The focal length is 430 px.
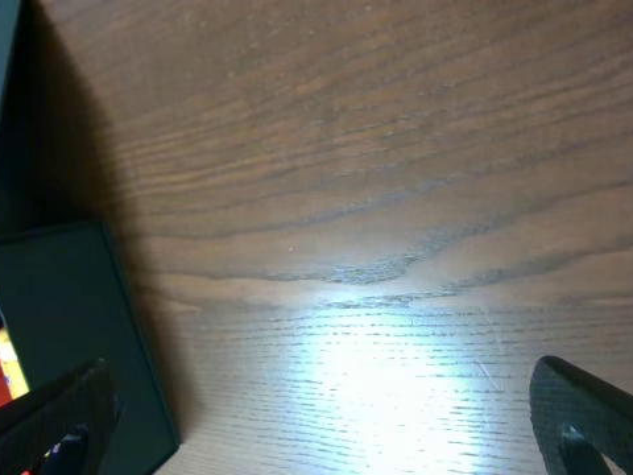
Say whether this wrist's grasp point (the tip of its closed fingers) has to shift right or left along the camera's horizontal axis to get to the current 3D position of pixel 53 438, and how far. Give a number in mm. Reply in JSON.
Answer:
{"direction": "left", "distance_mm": 47}

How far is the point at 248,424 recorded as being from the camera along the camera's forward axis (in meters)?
0.28

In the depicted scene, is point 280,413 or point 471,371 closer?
point 471,371

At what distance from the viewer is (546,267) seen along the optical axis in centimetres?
18.2

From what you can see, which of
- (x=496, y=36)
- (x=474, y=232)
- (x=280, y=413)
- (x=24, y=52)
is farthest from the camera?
(x=24, y=52)

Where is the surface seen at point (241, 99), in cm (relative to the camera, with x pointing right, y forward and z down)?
(-4.0, 23.0, -7.4)

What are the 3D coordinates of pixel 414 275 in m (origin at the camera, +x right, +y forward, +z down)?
(0.048, 0.209, 0.018)

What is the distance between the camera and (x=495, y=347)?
200 mm

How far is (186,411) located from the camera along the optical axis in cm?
30.6

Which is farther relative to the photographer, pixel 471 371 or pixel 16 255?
pixel 16 255

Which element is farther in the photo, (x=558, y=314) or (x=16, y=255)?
(x=16, y=255)

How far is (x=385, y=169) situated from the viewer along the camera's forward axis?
0.20m

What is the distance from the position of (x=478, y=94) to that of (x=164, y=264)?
0.21 meters

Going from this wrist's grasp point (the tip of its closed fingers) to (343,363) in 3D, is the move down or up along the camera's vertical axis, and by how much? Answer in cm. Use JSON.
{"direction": "down", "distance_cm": 3.6}

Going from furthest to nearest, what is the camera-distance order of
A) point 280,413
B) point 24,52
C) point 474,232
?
point 24,52 > point 280,413 > point 474,232

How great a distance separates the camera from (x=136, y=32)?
0.824 ft

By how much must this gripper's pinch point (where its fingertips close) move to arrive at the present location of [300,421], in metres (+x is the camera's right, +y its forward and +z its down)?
(-0.010, 0.167, 0.078)

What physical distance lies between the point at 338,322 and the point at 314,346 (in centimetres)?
2.3

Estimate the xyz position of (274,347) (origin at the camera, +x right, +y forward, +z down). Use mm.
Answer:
(-25, 258, 66)

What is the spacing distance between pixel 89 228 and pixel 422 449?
25.0 centimetres

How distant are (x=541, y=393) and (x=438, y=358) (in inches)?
5.13

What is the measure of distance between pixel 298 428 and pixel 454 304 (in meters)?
0.13

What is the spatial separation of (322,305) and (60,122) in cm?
22.6

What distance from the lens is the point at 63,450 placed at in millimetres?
84

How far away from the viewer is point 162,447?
1.001 feet

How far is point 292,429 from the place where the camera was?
0.873 feet

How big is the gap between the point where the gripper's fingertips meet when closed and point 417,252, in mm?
125
